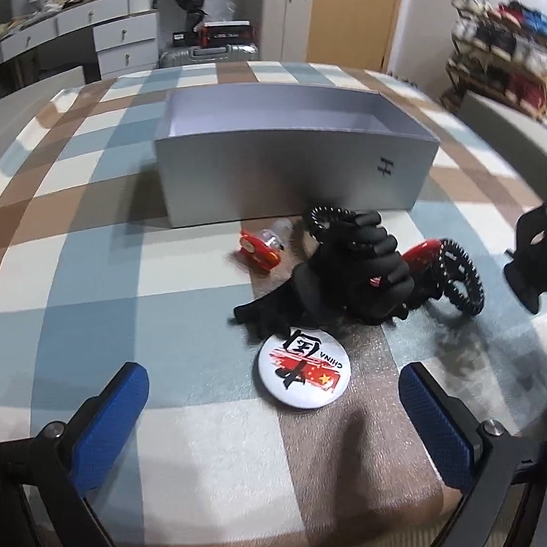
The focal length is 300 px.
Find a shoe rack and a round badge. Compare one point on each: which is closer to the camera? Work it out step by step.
Shoe rack: pixel (476, 80), depth ≈ 102.6 cm
Round badge: pixel (306, 370), depth ≈ 12.7 cm
Compare the depths: 12.7 < 102.6
Closer: round badge
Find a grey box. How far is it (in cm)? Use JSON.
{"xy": [238, 150], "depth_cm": 15.0}
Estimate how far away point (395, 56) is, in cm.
178.7
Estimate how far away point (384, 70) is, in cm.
190.0
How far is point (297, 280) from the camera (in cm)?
13.5
